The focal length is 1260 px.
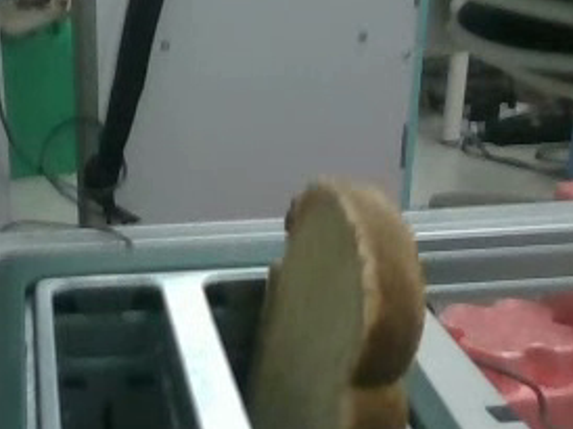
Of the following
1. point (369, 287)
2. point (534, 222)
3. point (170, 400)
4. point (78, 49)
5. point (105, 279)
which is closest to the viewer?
point (369, 287)

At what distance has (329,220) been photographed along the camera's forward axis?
331 mm

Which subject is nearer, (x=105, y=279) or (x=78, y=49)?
(x=105, y=279)

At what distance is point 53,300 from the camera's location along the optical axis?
15.35 inches

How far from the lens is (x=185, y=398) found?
1.074 feet

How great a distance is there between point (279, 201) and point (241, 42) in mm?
159

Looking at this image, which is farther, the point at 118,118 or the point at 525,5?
the point at 525,5

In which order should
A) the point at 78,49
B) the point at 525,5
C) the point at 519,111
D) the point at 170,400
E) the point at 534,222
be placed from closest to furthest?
1. the point at 170,400
2. the point at 534,222
3. the point at 78,49
4. the point at 525,5
5. the point at 519,111

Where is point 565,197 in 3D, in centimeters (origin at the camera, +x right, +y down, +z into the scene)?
(26.4, -1.4, 125.6)

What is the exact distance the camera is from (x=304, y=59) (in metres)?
1.170

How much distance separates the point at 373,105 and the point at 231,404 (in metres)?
0.899

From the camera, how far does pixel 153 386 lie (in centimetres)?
40.5

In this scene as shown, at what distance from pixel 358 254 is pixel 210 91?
2.837 feet

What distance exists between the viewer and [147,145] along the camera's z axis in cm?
116.0

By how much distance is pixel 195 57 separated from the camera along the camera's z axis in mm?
1143

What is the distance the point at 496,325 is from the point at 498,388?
7.1cm

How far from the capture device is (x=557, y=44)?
5.821ft

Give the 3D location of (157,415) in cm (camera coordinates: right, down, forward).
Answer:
(-4.2, 6.6, 41.0)

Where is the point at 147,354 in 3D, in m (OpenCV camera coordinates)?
(-0.044, 0.045, 0.401)

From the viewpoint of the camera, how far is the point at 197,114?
3.815 feet

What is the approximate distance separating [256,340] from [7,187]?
2.563ft

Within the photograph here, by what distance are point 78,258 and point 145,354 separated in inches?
1.55

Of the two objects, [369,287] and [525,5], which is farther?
[525,5]
